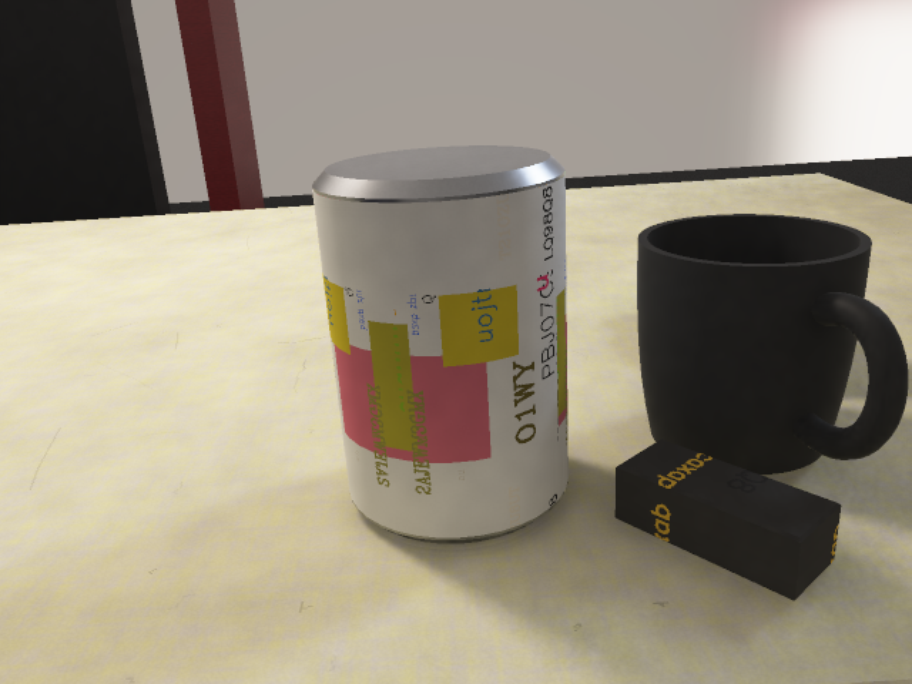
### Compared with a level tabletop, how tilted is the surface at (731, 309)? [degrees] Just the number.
89

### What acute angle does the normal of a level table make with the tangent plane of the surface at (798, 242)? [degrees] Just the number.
0

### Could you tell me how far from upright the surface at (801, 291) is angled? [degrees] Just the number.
0

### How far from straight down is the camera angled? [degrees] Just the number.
69

